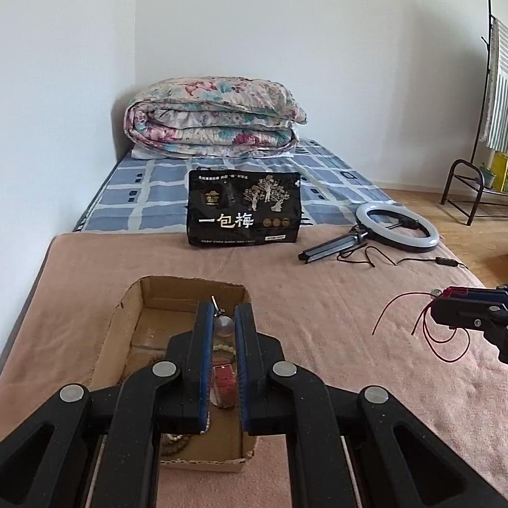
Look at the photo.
**In which direction, left or right, would the clothes rack near <471, 182> travel across the frame if it were taken away from the middle?**
right

**Which edge of the photo, right or left, is the clothes rack near <471, 182> farther from?**
left

